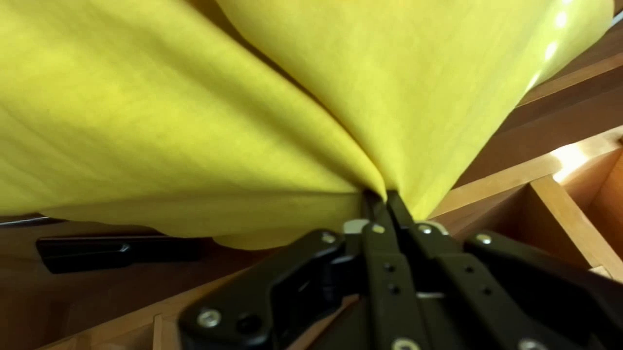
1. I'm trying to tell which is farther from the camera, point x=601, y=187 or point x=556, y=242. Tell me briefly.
Of point x=601, y=187 and point x=556, y=242, the more distant from the viewpoint is point x=601, y=187.
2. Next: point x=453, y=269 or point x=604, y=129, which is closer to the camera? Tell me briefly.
Between point x=453, y=269 and point x=604, y=129, the lens is nearest to point x=453, y=269.
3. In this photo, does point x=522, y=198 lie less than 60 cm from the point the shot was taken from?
yes
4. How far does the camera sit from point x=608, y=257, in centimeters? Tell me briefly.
The distance from the camera to point x=608, y=257 is 23.8 cm.
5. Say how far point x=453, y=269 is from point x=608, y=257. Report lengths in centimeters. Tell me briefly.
Going straight from point x=453, y=269 to point x=608, y=257 covers 21.4 cm.
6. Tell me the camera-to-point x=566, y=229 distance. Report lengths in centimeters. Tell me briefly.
Seen from the camera, point x=566, y=229 lies at a depth of 25.6 cm.
